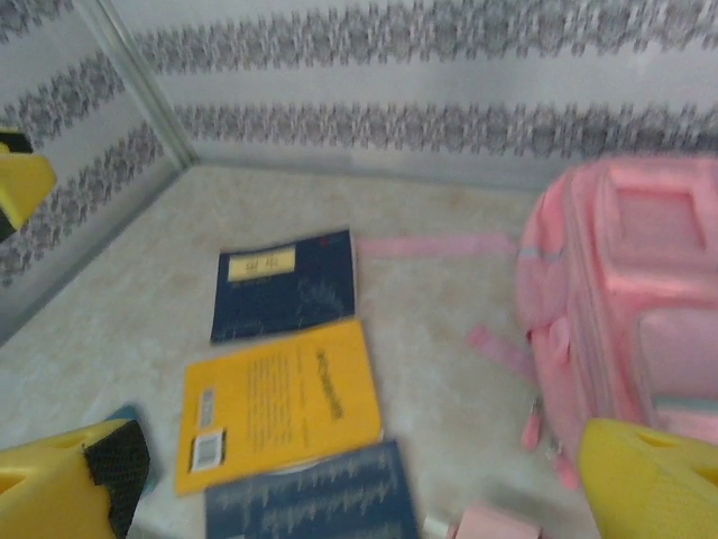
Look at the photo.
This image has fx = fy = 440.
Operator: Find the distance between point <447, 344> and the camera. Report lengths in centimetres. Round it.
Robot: 47 centimetres.
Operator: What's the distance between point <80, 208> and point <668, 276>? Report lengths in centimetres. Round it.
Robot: 85 centimetres.
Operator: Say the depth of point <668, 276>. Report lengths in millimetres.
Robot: 365 millimetres.
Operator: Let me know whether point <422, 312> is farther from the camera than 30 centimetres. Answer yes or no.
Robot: Yes.
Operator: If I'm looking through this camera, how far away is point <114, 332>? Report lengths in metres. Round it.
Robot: 0.61 metres.
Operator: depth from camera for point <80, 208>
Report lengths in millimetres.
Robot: 764 millimetres.
